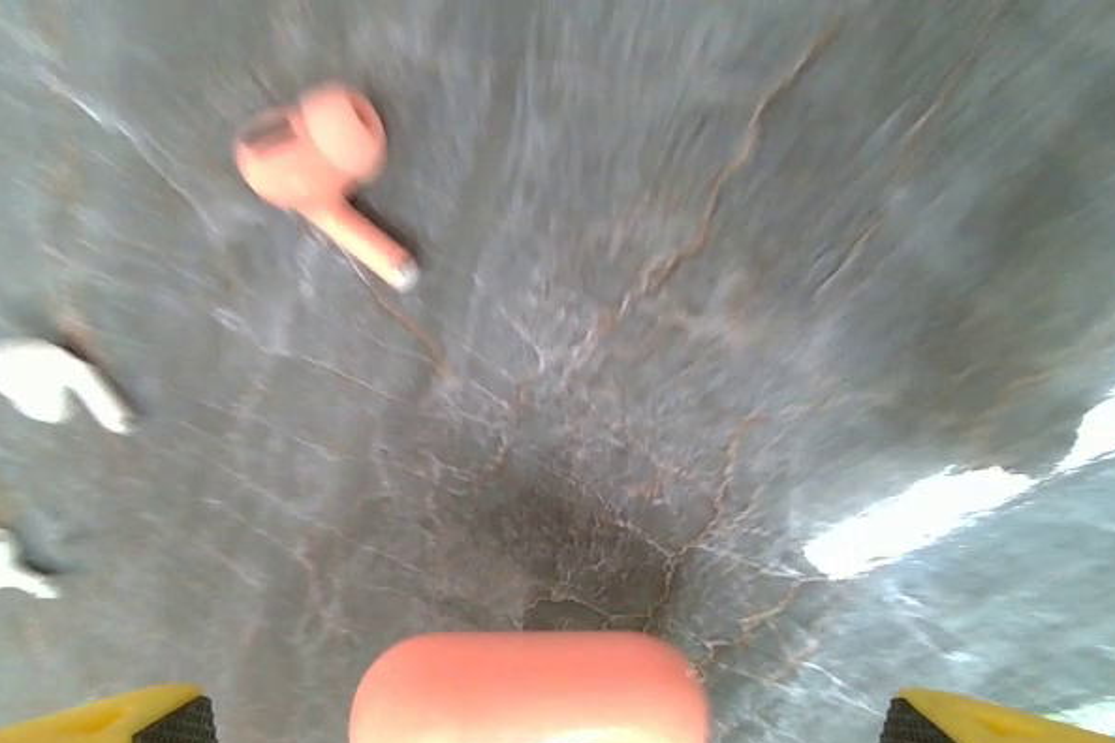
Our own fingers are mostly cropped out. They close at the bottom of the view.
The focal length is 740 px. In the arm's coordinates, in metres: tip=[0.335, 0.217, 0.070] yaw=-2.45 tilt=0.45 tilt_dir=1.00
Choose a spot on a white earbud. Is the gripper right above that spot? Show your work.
White earbud: at (34, 375)
Spot straight below the gripper: (668, 497)
Error right in the picture ≈ -0.150 m
Error up in the picture ≈ -0.001 m
Picture right, in the arm's axes = (cos(yaw), sin(yaw)) = (cos(-2.45), sin(-2.45)) = (-0.770, -0.638)
Picture up, in the arm's axes = (-sin(yaw), cos(yaw)) = (0.638, -0.770)
Move = error right * picture right + error up * picture up = -0.150 * (-0.770, -0.638) + (-0.001) * (0.638, -0.770) = (0.115, 0.096) m
New position = tip + move = (0.335, 0.217) + (0.115, 0.096) = (0.450, 0.313) m
Distance to move = sqrt(0.115^2 + 0.096^2) = 0.150 m
Lined up (within 0.02 m)? 0.150 >= 0.02, so no
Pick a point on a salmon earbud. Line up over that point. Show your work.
Salmon earbud: at (301, 155)
Spot straight below the gripper: (668, 497)
Error right in the picture ≈ -0.059 m
Error up in the picture ≈ 0.056 m
Picture right, in the arm's axes = (cos(yaw), sin(yaw)) = (cos(-2.45), sin(-2.45)) = (-0.770, -0.638)
Picture up, in the arm's axes = (-sin(yaw), cos(yaw)) = (0.638, -0.770)
Move = error right * picture right + error up * picture up = -0.059 * (-0.770, -0.638) + 0.056 * (0.638, -0.770) = (0.081, -0.005) m
New position = tip + move = (0.335, 0.217) + (0.081, -0.005) = (0.416, 0.212) m
Distance to move = sqrt(0.081^2 + (-0.005)^2) = 0.081 m
Lined up before moving (within 0.02 m)? 0.081 >= 0.02, so no
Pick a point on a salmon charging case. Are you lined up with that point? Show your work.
Salmon charging case: at (459, 713)
Spot straight below the gripper: (668, 497)
Error right in the picture ≈ -0.018 m
Error up in the picture ≈ -0.015 m
Picture right, in the arm's axes = (cos(yaw), sin(yaw)) = (cos(-2.45), sin(-2.45)) = (-0.770, -0.638)
Picture up, in the arm's axes = (-sin(yaw), cos(yaw)) = (0.638, -0.770)
Move = error right * picture right + error up * picture up = -0.018 * (-0.770, -0.638) + (-0.015) * (0.638, -0.770) = (0.004, 0.023) m
New position = tip + move = (0.335, 0.217) + (0.004, 0.023) = (0.339, 0.240) m
Distance to move = sqrt(0.004^2 + 0.023^2) = 0.023 m
Lined up (within 0.02 m)? 0.023 >= 0.02, so no
